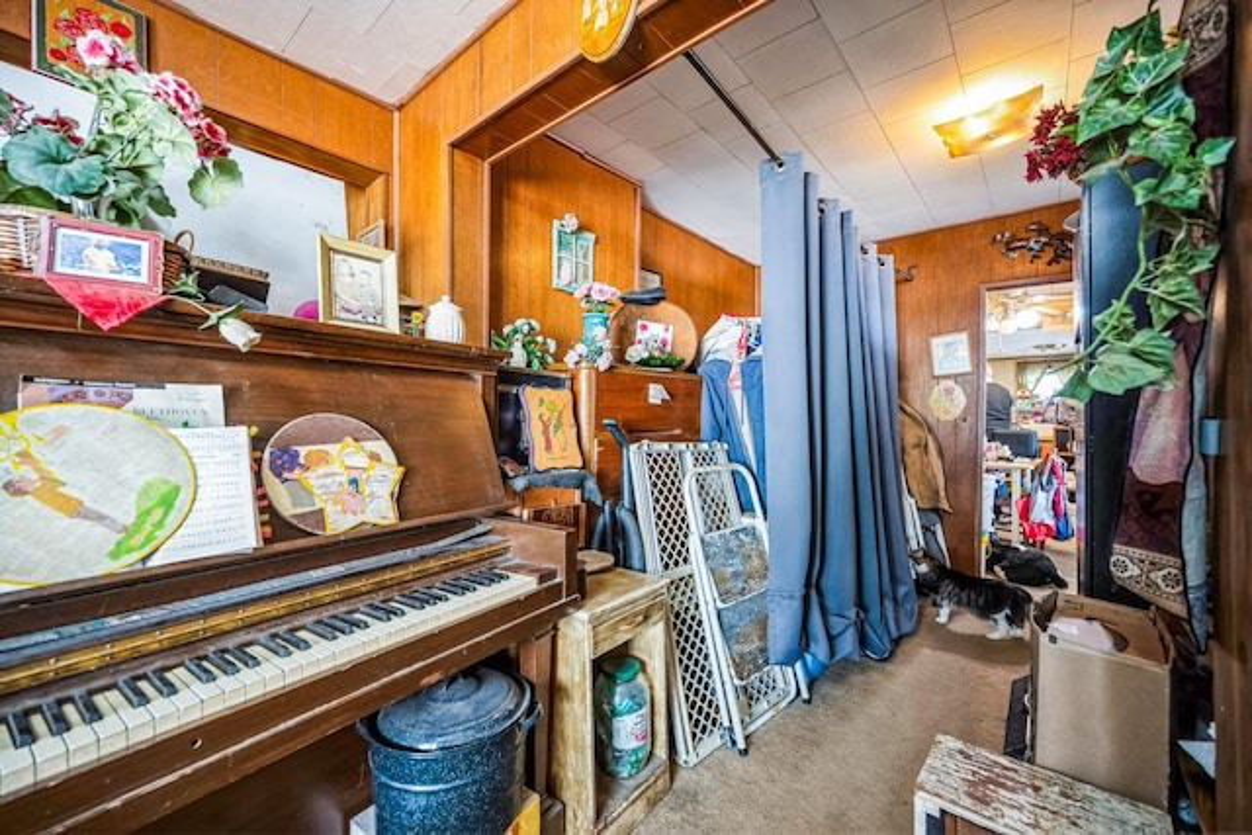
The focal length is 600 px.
Question: Before the grasp: does the green plastic bottle located at (621, 716) fit within a 3 inches grip aperture?
Answer: No

Question: The green plastic bottle located at (621, 716) — real length? Use a full sentence.
Answer: The true length of the green plastic bottle located at (621, 716), not its pixel size, is 11.7 inches.

Question: For my lab report, what is the width of the round decorative plate located at (310, 456)? Use a full sentence.
Answer: To fit around the round decorative plate located at (310, 456), the fingers should spread 9.1 inches.

Question: Depth comparison between the green plastic bottle located at (621, 716) and the round decorative plate located at (310, 456): which is farther? Use a full sentence.
Answer: Of the two, the green plastic bottle located at (621, 716) and the round decorative plate located at (310, 456), the farther is the green plastic bottle.

Question: Along its longest axis, how long is the small framed photo located at (100, 253)? Use a full sentence.
Answer: The longest visible dimension of the small framed photo located at (100, 253) is 7.7 inches.

